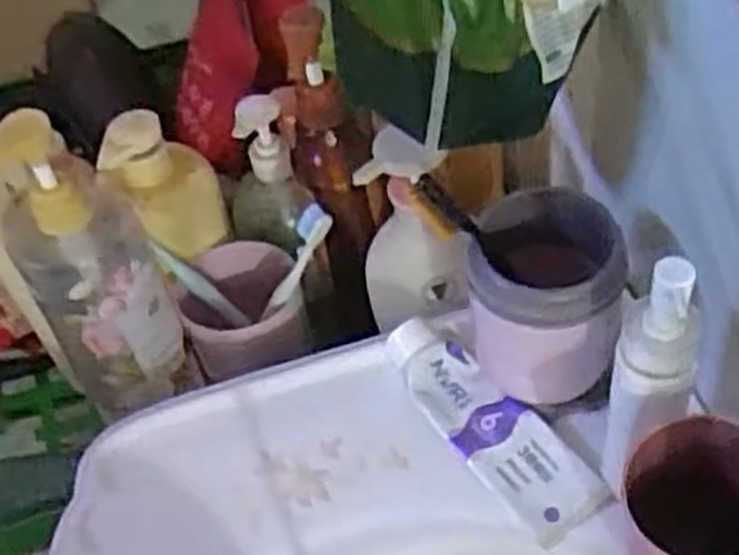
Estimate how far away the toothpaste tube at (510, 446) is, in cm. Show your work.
Edge pixels: (396, 328), (582, 523)
Real size ≈ 16.6 cm
Size in pixels = √((582 − 396)² + (523 − 328)²) = 269 px
Focal length ≈ 980 px
Depth = focal length × real size / size in pixels = 980 × 16.6 / 269 = 60.5 cm
